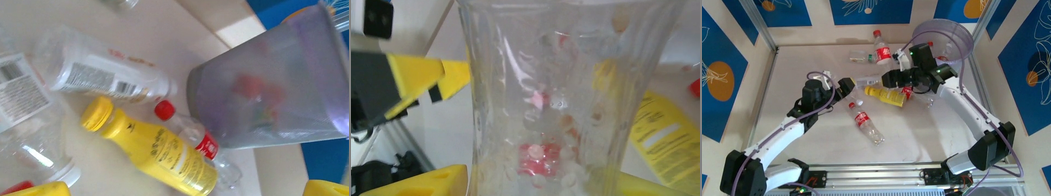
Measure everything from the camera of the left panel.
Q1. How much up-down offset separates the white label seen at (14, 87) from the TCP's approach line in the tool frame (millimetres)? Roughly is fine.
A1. 9 mm up

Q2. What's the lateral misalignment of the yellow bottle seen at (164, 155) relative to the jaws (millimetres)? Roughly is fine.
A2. 25 mm left

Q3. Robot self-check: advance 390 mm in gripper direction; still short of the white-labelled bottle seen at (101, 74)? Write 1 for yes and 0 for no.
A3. 0

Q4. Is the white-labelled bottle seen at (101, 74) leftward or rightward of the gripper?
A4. Left

